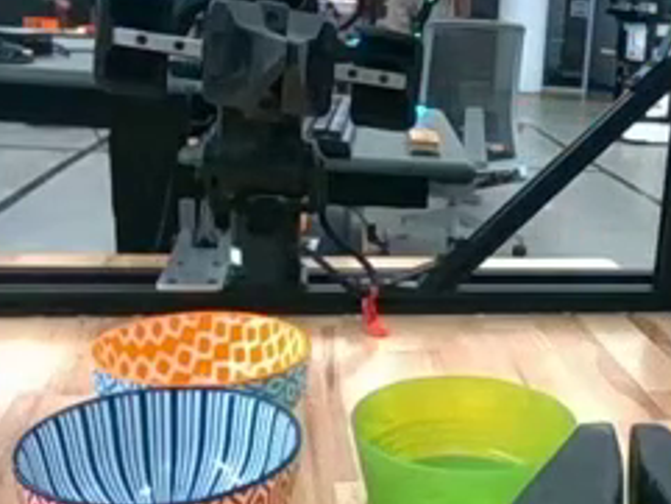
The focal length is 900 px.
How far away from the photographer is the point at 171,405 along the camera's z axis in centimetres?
45.3

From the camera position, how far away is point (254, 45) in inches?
20.33

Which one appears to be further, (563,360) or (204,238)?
(204,238)

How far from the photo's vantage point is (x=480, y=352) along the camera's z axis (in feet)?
2.223

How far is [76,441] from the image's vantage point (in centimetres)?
43.5

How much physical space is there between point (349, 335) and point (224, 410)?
0.267 meters

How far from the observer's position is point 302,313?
0.761m

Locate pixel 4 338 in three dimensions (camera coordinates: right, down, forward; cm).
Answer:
(-22.8, 6.3, 70.3)

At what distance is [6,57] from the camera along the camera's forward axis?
47.00 inches

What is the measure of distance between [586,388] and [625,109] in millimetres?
260

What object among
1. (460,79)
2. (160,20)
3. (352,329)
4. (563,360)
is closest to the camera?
(160,20)

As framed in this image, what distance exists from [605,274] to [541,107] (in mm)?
3895

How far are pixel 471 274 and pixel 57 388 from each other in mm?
356

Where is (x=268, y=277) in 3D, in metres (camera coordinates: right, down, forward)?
(-0.050, 0.021, 0.754)

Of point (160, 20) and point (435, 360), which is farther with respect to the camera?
point (435, 360)

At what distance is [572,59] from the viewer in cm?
454.0

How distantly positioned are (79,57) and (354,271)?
2.011 feet

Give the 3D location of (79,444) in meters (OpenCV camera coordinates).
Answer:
(-0.111, 0.087, 0.435)

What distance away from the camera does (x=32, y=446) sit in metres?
0.419

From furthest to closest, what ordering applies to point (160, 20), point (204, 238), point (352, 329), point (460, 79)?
point (460, 79) → point (204, 238) → point (352, 329) → point (160, 20)

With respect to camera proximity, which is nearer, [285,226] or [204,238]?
[285,226]

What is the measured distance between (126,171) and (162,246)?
9.9 centimetres

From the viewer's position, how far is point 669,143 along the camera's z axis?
758mm
